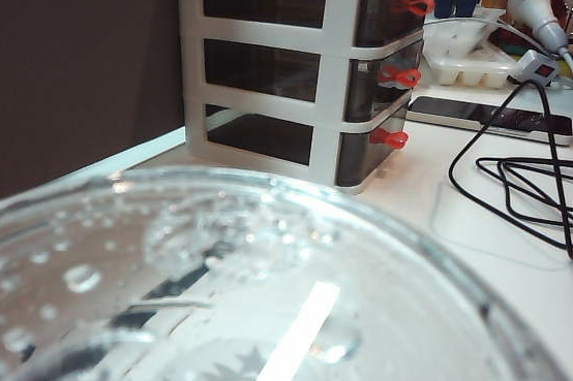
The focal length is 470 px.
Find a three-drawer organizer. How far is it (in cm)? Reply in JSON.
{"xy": [300, 72], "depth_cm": 33.5}
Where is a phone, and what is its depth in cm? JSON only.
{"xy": [525, 124], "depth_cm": 48.5}
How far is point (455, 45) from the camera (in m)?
0.632
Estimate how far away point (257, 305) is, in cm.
24.1
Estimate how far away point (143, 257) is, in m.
0.281
